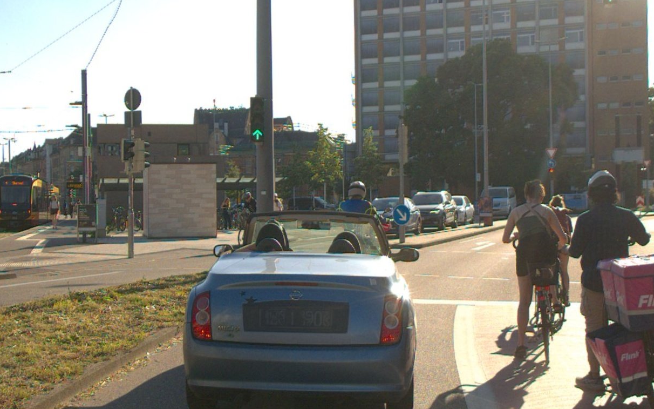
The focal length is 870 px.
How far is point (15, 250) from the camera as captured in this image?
26355 millimetres

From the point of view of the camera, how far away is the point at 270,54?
16.4m

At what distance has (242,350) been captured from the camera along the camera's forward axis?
5.73m

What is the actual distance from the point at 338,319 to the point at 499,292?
30.2 feet

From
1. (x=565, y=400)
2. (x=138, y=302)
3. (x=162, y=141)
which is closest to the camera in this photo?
(x=565, y=400)

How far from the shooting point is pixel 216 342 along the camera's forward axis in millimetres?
5796

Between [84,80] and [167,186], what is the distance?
26.3ft

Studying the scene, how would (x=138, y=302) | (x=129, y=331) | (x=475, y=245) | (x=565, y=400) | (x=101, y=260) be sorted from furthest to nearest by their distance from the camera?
(x=475, y=245), (x=101, y=260), (x=138, y=302), (x=129, y=331), (x=565, y=400)

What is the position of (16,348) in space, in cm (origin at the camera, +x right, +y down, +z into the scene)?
(-285, 126, 790)

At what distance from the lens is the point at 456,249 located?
25.0 m

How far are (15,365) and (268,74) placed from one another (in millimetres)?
10075

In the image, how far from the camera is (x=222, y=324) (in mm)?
5827

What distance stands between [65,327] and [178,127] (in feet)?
209

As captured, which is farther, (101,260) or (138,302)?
(101,260)

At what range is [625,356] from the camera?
6.20 metres

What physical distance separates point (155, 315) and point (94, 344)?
2164mm

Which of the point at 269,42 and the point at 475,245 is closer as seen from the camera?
the point at 269,42

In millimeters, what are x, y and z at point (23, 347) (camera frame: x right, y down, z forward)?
(-2749, 1236, 7795)

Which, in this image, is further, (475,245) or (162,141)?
(162,141)

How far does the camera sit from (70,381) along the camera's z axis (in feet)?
22.0

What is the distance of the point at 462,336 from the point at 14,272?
43.6ft

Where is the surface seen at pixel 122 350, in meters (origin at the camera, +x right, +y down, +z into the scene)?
(-1.90, 1.29, 8.02)

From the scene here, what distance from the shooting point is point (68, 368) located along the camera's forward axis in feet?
22.9
